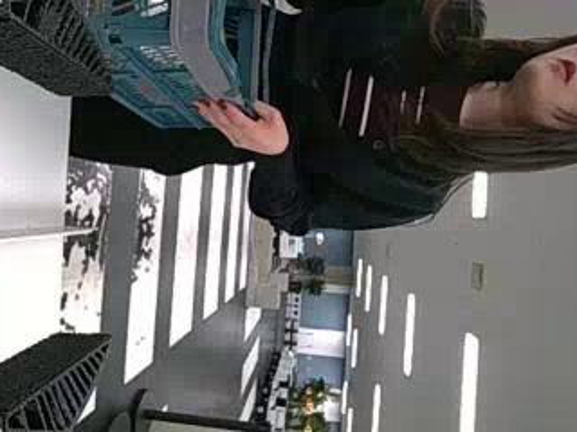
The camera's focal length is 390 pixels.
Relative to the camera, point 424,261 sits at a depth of five hundred eighty-two centimetres.
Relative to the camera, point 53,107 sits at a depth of fifty centimetres.
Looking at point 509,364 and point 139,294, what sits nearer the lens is point 139,294.
